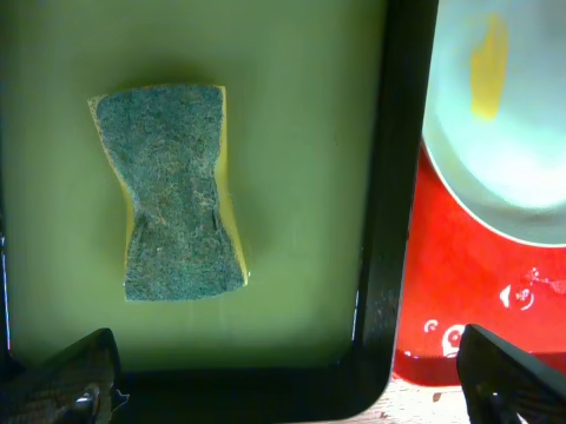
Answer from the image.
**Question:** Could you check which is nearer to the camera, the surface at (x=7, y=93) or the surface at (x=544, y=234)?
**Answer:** the surface at (x=7, y=93)

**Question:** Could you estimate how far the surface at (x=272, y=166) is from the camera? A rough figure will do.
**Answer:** 19 cm

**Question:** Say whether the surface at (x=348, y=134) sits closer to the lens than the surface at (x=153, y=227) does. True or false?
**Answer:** false

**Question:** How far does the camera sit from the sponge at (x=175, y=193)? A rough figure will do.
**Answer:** 16 cm

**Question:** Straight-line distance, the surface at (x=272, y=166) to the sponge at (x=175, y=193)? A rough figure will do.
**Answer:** 5 cm

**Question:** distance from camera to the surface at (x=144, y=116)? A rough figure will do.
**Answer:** 16 cm

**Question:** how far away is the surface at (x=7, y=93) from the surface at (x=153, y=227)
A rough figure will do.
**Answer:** 9 cm

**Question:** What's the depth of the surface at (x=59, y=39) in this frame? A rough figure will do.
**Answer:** 17 cm

